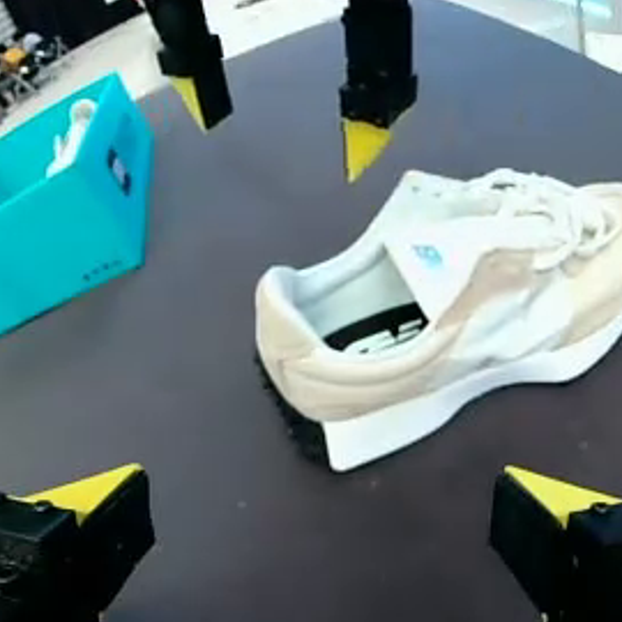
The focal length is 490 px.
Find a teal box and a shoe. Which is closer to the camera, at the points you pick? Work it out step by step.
Teal box: pixel (14, 243), depth ~ 42.9 cm
Shoe: pixel (496, 279), depth ~ 22.7 cm
Comparison: 22.7 < 42.9
Closer: shoe
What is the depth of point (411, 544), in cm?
24.0
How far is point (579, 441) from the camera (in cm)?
24.9
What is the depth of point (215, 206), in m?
0.54
